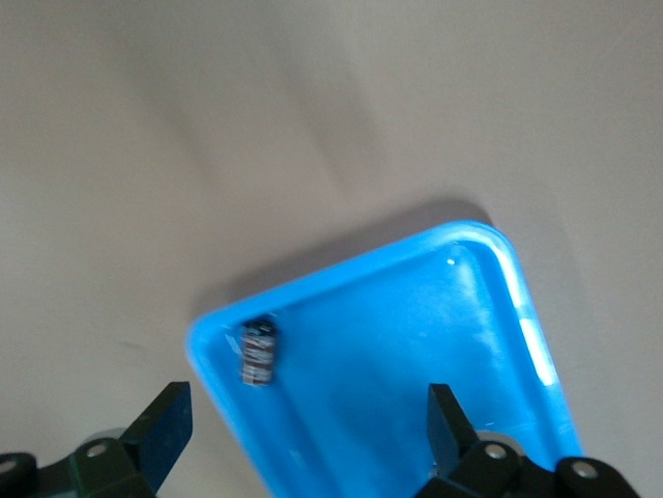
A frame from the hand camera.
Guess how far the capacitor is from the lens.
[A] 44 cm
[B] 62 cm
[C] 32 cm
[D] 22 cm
[C]
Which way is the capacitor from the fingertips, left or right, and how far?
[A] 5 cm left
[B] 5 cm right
[A]
